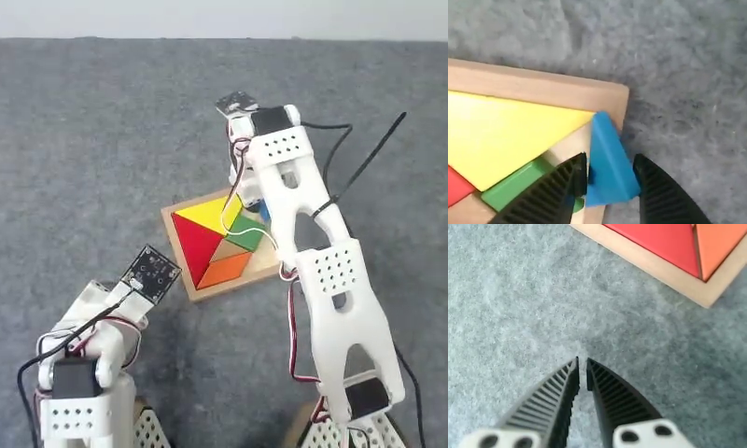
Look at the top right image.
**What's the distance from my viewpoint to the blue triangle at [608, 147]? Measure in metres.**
Approximately 0.107m.

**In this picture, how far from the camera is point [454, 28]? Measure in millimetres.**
Its depth is about 111mm.

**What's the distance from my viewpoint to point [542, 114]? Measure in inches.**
Depth: 4.5in.

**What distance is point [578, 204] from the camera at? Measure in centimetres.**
About 13.7cm from the camera.

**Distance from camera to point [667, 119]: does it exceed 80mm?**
yes

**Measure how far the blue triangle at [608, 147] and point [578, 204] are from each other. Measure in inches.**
~1.8in

